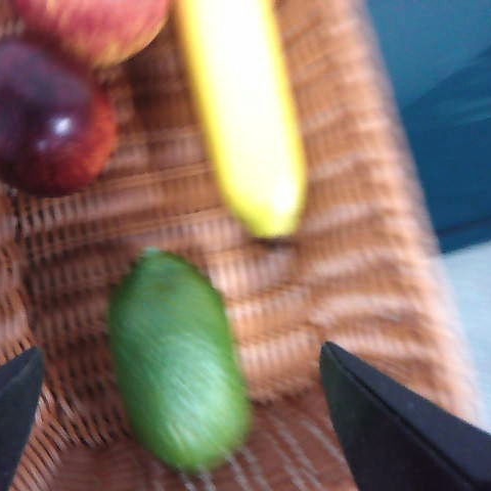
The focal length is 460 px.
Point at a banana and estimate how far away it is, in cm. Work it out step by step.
Pixel: (229, 36)
Edge pixels: (202, 124), (293, 104)
Span in pixels = sqrt((293 - 202)**2 + (124 - 104)**2) = 93 px
Physical span ~ 4.3 cm
Depth = focal length * physical span / span in pixels = 460 * 4.3 / 93 = 21.3 cm
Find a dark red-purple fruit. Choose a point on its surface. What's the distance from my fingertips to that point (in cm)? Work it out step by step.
Where the fingertips would meet: at (187, 357), depth ~ 12.3 cm
Dark red-purple fruit: at (31, 117), depth ~ 17.5 cm
Ahead = object depth - fingertip depth = 17.5 - 12.3 = 5.2 cm
Right of the fingertips ~ -5.8 cm
Down from the fingertips ~ -7.8 cm
Total distance = sqrt(ahead**2 + right**2 + down**2) = sqrt(5.2**2 + (-5.8)**2 + (-7.8)**2) = 11.0 cm
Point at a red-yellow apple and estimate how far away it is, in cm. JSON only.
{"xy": [104, 31], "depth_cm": 18.3}
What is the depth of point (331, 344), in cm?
11.8
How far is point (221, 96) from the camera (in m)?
0.21
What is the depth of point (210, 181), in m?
0.24
